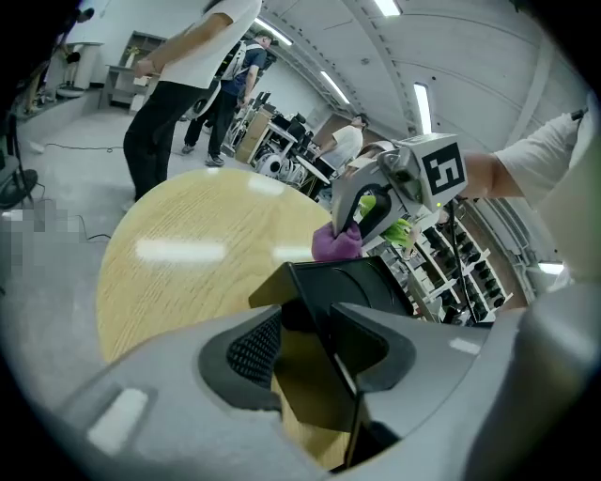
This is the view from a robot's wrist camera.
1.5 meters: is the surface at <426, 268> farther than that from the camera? Yes.
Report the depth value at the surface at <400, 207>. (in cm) 19.0
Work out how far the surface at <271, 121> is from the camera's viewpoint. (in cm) 202.3
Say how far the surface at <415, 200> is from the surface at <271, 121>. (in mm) 2767
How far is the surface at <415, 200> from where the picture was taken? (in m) 0.176
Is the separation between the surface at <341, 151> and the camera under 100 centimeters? No.
